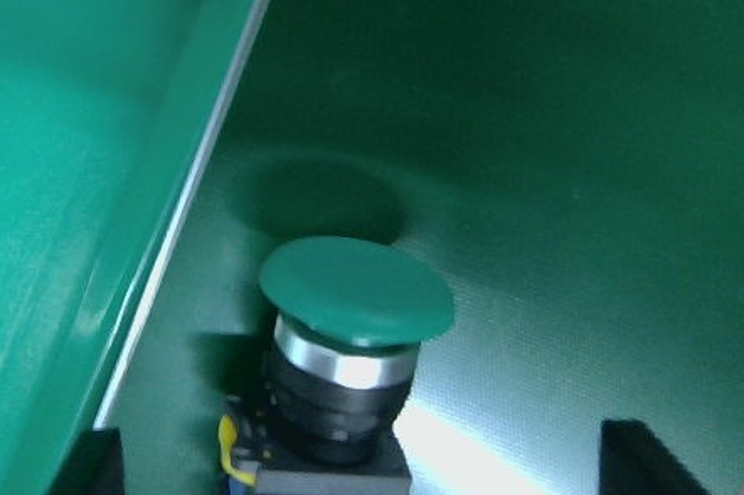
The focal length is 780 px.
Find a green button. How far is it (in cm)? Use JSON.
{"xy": [367, 295], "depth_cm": 15.4}
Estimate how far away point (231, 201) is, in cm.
16.5
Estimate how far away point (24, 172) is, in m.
0.226
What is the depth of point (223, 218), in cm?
16.6
